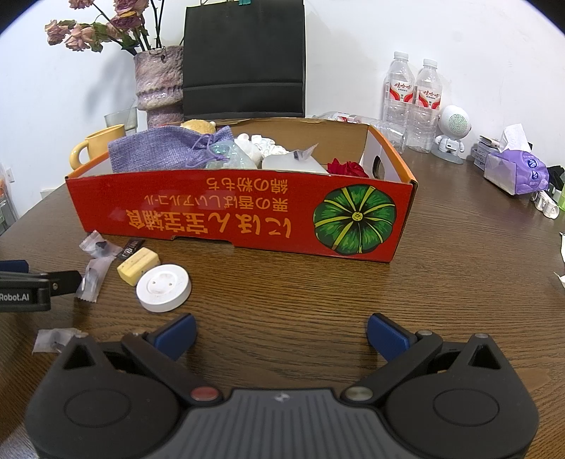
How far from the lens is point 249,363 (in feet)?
0.445

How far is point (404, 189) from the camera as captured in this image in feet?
0.517

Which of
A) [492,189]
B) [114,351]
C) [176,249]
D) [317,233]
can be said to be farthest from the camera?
[492,189]

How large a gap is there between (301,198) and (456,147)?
1.739 ft

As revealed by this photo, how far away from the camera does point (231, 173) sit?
17.0cm

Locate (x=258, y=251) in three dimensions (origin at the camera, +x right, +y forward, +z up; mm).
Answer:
(-20, 213, 3)

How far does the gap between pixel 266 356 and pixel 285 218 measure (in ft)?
0.317

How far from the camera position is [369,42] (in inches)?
16.37

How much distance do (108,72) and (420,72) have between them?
2.767 ft

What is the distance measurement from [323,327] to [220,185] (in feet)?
0.387

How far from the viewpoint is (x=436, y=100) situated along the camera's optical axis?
1.371 feet

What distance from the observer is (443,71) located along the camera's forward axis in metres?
0.412

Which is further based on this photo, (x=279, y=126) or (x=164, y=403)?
(x=279, y=126)

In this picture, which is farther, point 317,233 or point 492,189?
point 492,189

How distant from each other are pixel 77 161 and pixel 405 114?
27.35 inches

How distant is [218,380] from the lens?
12.6 cm

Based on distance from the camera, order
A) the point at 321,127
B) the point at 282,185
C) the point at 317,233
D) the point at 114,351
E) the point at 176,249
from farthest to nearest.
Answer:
the point at 321,127
the point at 176,249
the point at 317,233
the point at 282,185
the point at 114,351

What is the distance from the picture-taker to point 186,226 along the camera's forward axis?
208mm

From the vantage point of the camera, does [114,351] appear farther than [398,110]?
No

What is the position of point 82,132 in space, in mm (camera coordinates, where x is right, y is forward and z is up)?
(-695, 638, 421)

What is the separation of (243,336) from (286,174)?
0.344 ft

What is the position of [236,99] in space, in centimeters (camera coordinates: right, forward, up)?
(-9.3, 45.0, 30.8)

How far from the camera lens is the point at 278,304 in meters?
0.170
